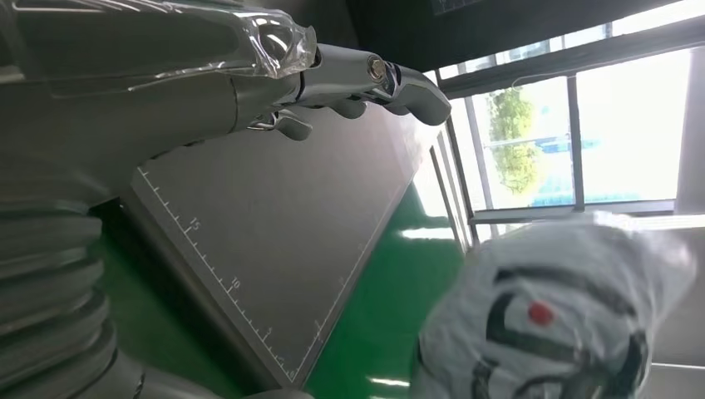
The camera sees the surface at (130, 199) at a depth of 7.6 inches.
